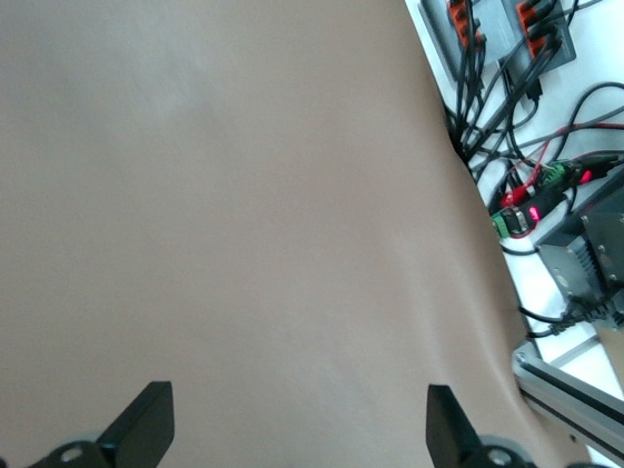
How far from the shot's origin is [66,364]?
0.42m

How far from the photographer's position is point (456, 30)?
0.45 meters

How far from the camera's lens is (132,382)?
42.8 cm

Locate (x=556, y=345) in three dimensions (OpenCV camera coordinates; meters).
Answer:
(0.306, 0.139, 0.520)

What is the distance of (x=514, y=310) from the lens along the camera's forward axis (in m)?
0.51

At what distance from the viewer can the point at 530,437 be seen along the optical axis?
510 millimetres

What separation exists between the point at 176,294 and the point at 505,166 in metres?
0.40

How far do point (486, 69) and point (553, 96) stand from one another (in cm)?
9.6

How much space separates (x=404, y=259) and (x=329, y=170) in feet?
0.43

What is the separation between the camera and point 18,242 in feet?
1.34

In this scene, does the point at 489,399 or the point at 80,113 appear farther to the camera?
the point at 489,399

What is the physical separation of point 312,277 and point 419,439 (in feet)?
0.76

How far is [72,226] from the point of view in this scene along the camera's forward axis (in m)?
0.41

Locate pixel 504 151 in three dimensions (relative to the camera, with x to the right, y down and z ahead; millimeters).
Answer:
(226, -97, 499)

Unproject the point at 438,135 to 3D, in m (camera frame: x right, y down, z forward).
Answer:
(0.144, -0.112, 0.487)

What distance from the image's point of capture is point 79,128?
1.348ft

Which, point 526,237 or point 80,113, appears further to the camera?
point 526,237

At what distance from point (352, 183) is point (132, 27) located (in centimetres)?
25.9

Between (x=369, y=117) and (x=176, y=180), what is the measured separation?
0.700 feet

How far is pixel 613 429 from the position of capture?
346mm
